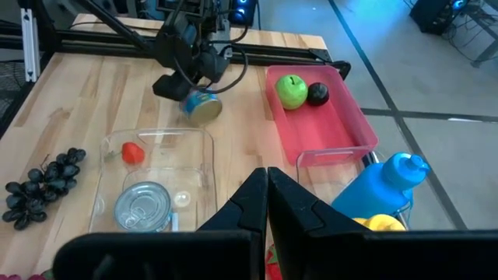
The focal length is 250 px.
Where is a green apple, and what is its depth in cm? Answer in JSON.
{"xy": [291, 85], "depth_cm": 57.5}
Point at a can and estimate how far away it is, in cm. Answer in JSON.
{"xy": [201, 106], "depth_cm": 50.1}
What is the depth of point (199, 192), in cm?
46.5
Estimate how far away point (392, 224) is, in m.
0.27
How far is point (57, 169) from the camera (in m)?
0.40
